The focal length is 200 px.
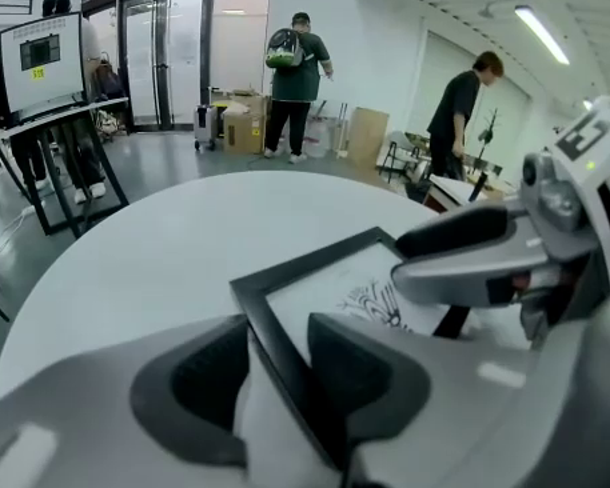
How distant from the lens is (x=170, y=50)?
1799 mm

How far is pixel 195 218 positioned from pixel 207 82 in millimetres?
3506

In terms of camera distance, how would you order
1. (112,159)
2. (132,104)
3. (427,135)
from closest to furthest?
(112,159)
(132,104)
(427,135)

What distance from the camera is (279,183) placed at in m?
0.282

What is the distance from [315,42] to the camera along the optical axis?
131.8 cm

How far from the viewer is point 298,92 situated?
5.321 feet

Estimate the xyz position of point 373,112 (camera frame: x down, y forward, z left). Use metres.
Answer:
(-2.006, 2.707, -1.123)

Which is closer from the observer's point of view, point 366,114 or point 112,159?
point 112,159

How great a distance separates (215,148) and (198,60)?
5.240 feet

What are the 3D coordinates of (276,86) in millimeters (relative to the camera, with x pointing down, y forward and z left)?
(-1565, 1617, 239)

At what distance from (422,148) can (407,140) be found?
0.333 m

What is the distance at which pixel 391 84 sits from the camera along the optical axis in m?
2.474

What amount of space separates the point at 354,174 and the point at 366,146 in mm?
978

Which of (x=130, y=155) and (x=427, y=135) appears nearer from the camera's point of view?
(x=130, y=155)

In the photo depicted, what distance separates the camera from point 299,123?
192.0 centimetres

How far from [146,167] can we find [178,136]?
124.4 cm

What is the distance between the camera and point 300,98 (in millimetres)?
1661

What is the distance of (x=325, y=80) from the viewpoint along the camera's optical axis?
2.357 meters

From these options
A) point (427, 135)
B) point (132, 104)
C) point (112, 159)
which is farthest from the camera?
point (427, 135)

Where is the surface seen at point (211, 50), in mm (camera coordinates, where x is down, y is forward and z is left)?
(-2887, 1965, 1318)

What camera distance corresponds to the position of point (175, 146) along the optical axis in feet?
7.281

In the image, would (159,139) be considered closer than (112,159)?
No

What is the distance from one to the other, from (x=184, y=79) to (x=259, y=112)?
1.641 metres
